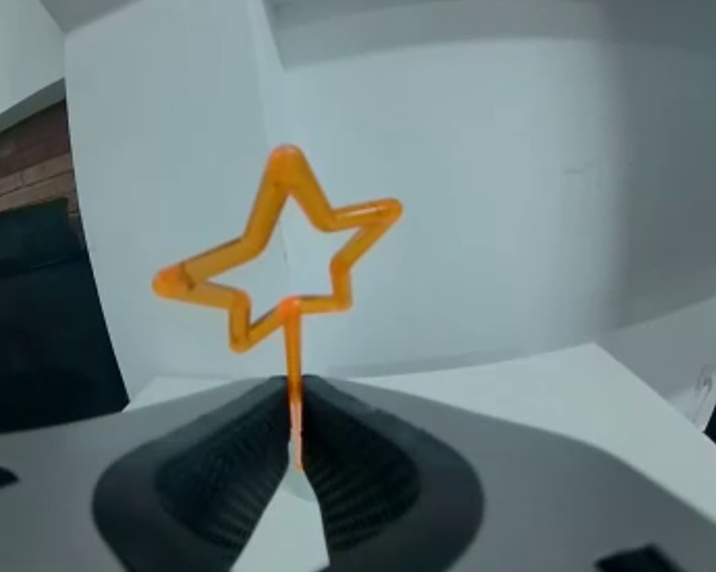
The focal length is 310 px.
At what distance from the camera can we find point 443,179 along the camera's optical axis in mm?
595

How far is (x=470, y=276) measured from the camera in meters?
0.66

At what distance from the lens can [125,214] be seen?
0.44 metres

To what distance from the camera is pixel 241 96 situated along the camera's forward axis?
0.38 metres

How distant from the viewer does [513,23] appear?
487 mm

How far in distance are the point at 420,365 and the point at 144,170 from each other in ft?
2.26

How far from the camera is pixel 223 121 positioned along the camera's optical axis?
393mm

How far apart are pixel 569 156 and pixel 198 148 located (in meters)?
0.72

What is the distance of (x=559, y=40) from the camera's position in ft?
1.63

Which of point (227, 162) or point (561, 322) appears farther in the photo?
point (561, 322)

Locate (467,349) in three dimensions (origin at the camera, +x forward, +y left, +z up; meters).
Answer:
(0.718, -0.248, -0.145)

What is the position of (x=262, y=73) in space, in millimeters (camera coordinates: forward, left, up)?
(388, 136, 319)

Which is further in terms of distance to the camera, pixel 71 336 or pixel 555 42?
pixel 71 336

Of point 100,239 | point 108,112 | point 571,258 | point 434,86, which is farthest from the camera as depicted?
point 571,258

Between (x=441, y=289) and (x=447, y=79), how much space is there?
0.42 m

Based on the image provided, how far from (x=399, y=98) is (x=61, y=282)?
33.51 inches

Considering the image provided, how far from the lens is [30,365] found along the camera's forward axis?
0.51 m
